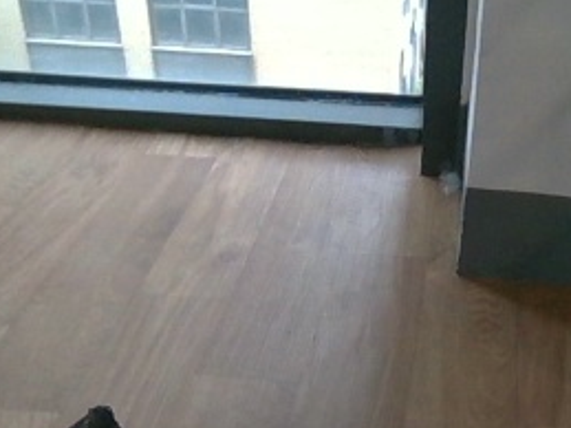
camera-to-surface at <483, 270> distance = 4 inches
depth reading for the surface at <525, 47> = 3 inches
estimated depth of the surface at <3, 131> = 5 inches
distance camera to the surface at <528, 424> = 3 inches
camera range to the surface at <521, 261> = 4 inches
